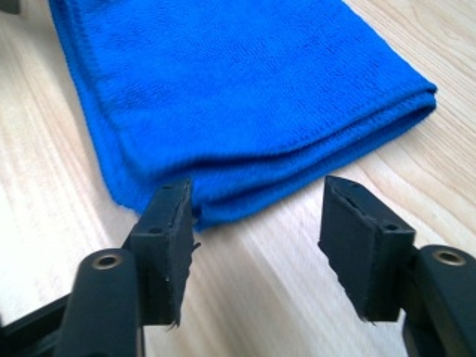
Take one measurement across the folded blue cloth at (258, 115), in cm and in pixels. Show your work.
True size ~ 17.0 cm
Opposite edges: (85, 115), (427, 115)
Size in pixels = 427 - 85 = 342 px
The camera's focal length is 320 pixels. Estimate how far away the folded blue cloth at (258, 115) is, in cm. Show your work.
Distance = focal length * true size / size in pixels = 320 * 17.0 / 342 = 15.9 cm
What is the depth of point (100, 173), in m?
0.148
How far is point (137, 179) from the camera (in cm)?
13.7
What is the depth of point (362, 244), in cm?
7.5
